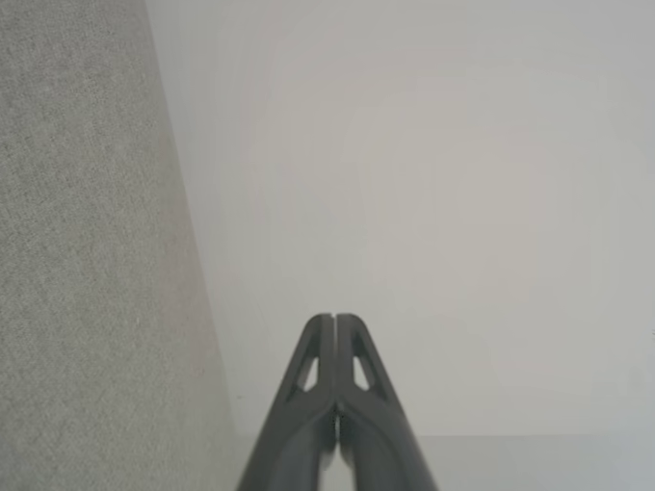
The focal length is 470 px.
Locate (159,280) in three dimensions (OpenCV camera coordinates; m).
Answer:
(-0.121, 0.026, 0.342)

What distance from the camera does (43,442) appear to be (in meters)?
0.198

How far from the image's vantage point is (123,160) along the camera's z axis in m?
0.298

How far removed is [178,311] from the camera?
1.244 feet

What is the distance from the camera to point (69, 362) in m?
0.221

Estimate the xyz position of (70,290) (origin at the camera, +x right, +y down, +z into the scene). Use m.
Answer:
(-0.123, 0.022, 0.228)

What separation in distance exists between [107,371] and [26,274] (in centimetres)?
8.3

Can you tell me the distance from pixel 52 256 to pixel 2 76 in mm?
76

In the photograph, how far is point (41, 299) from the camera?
20.5 cm

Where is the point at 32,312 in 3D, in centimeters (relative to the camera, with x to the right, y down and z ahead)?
(-12.4, 2.8, 19.8)

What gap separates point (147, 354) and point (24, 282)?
5.12 inches

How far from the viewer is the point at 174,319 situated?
369mm

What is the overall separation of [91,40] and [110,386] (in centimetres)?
19.0

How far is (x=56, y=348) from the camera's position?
21.1 centimetres

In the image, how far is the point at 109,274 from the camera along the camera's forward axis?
10.58 inches

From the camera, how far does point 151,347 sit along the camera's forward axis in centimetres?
31.9
